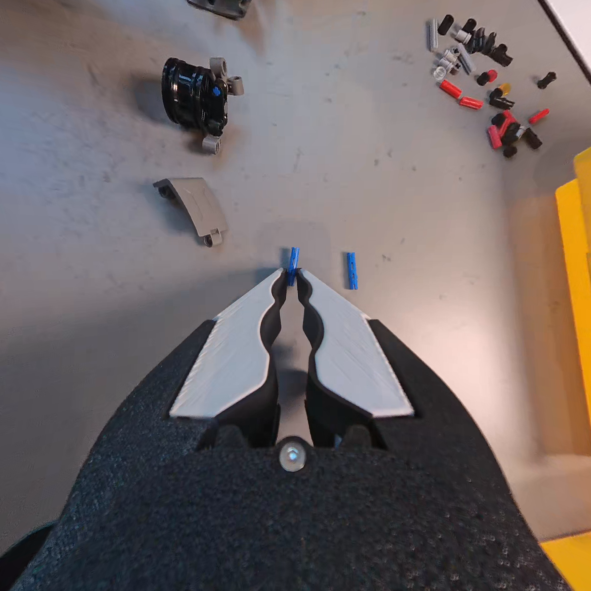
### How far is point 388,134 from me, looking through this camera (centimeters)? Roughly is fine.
Around 17 centimeters.

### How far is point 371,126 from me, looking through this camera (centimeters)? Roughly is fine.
Around 17 centimeters.

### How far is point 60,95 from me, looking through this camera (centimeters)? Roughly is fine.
Around 15 centimeters.

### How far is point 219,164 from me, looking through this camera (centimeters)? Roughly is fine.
Around 16 centimeters.

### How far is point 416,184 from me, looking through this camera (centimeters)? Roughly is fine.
Around 17 centimeters.

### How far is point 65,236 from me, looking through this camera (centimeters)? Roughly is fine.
Around 14 centimeters.

